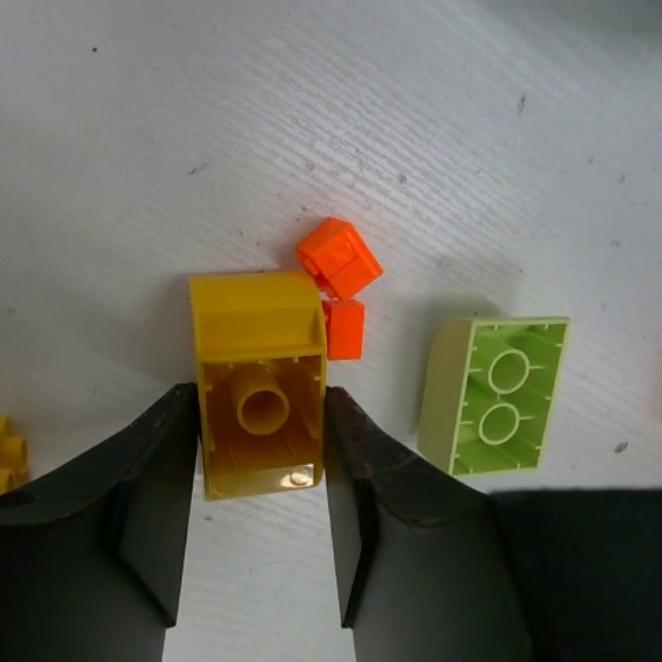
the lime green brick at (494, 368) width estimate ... 0.03 m.
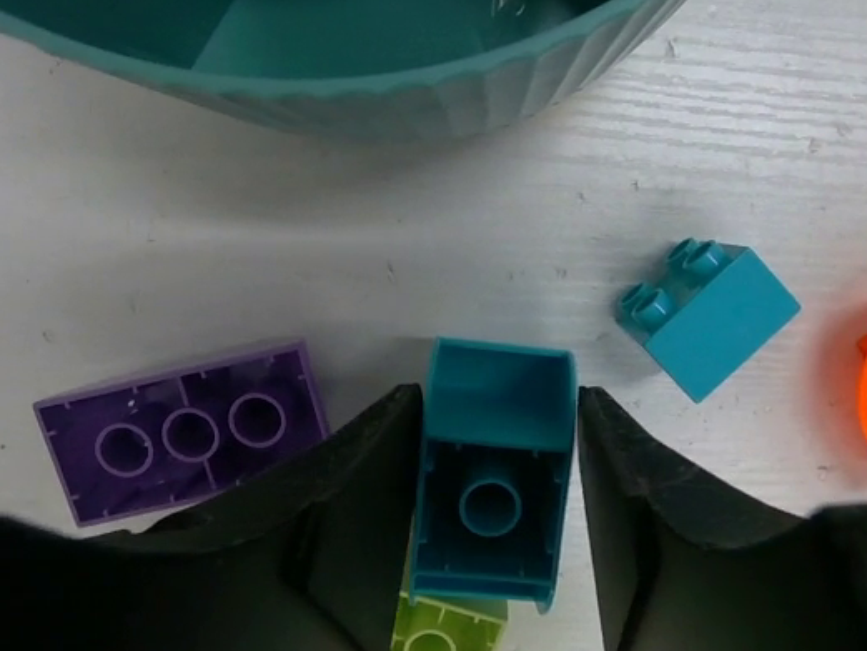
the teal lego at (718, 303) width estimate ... 0.03 m.
